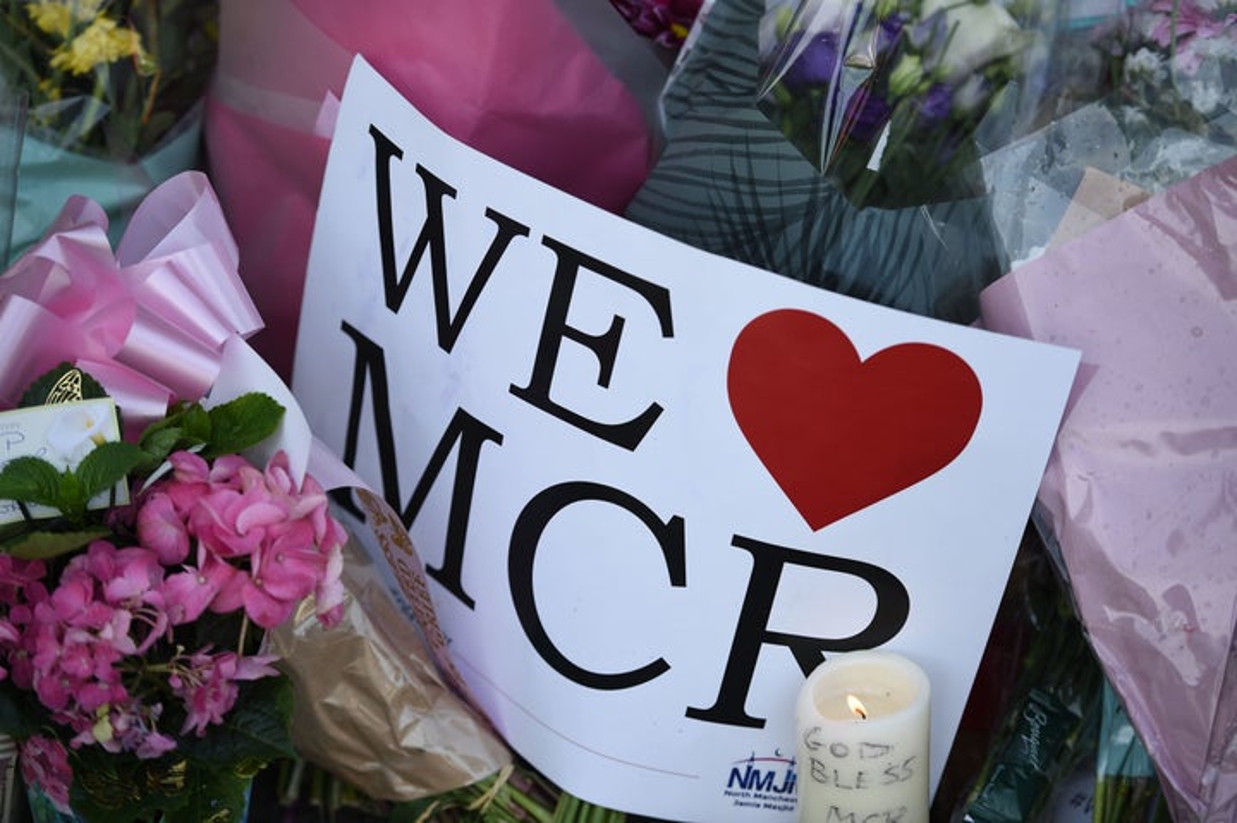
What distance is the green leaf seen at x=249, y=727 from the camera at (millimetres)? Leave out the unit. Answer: 1052
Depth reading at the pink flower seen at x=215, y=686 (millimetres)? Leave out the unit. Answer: 1033
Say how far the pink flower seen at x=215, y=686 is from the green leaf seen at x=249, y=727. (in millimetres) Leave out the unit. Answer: 31
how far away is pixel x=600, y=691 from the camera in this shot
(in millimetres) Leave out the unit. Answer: 1173
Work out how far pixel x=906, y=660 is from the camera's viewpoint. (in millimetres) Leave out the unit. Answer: 1135
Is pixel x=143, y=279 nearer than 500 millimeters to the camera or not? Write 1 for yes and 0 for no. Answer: 0
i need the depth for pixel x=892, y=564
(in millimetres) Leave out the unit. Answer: 1126
